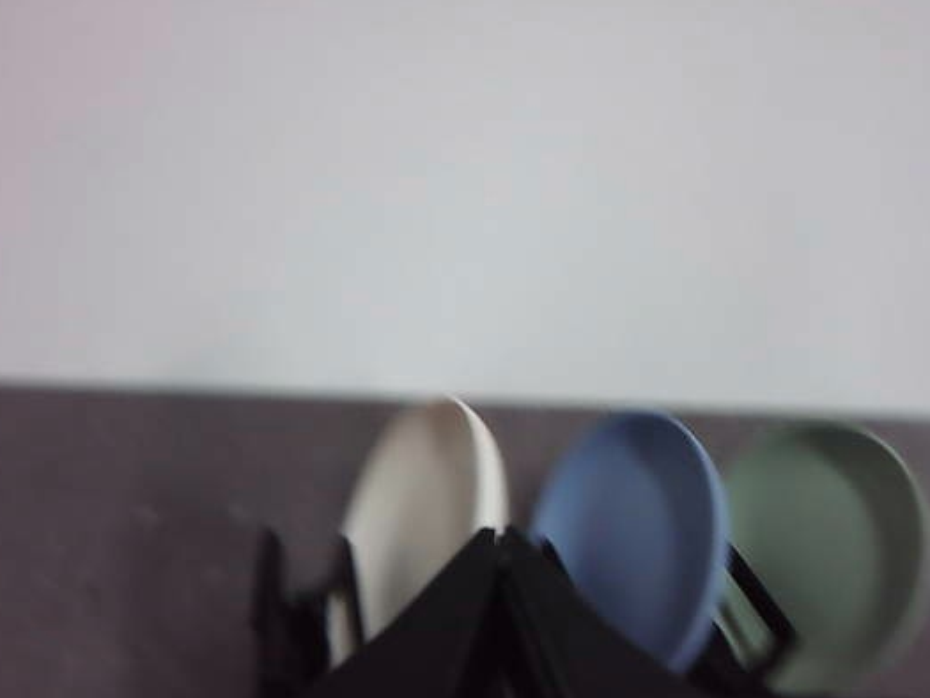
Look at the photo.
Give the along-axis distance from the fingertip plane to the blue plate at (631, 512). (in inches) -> 13.9
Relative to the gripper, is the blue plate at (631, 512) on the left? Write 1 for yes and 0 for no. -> 0
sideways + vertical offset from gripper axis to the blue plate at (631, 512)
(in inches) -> right 3.4; down 7.2
